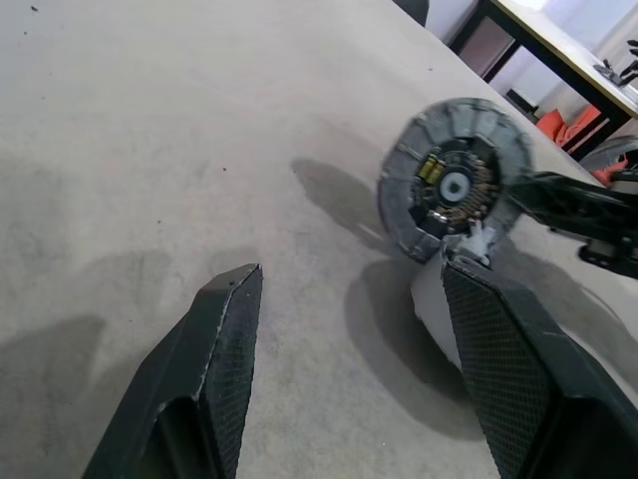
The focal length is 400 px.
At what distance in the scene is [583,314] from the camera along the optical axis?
0.289 metres

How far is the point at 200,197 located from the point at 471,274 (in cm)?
11.7

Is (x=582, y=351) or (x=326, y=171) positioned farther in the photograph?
(x=326, y=171)

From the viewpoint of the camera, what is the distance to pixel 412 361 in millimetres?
162

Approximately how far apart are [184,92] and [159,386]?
0.184 metres

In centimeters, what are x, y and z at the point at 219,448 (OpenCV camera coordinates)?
(-1.7, 3.5, 6.6)

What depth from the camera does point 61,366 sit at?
0.104 metres

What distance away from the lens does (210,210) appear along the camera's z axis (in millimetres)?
164

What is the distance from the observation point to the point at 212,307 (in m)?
0.075

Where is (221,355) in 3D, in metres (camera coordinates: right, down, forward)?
(-0.018, 0.020, 0.070)

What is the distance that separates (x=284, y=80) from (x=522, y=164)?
0.164m

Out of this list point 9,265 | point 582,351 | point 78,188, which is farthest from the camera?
point 78,188

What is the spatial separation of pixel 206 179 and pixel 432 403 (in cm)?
13.3

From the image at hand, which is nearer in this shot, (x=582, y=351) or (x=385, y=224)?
(x=582, y=351)

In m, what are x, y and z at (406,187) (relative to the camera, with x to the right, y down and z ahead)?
(0.042, -0.028, 0.194)

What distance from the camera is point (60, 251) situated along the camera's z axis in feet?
0.405

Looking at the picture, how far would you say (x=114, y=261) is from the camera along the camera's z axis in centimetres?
13.0

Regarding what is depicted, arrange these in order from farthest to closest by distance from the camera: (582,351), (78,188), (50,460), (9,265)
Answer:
1. (78,188)
2. (9,265)
3. (50,460)
4. (582,351)

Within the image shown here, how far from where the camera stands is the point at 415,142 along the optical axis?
0.191 meters

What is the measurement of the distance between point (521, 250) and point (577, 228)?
0.088 metres

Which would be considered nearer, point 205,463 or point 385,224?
point 205,463

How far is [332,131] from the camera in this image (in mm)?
256

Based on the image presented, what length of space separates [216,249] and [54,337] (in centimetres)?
6.1
